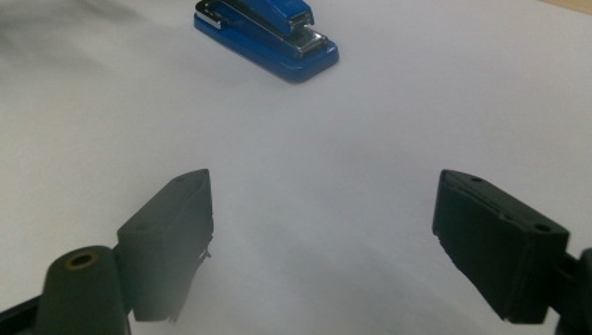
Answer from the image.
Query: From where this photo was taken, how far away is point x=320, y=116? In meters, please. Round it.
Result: Looks like 0.19 m.
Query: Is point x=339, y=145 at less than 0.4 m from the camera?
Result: Yes.
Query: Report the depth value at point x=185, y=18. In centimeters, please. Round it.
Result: I'd say 27 cm.
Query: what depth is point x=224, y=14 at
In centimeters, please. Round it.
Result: It's about 24 cm away.
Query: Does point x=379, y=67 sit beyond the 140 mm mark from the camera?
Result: Yes.
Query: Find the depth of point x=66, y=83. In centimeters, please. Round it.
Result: Maybe 22 cm.
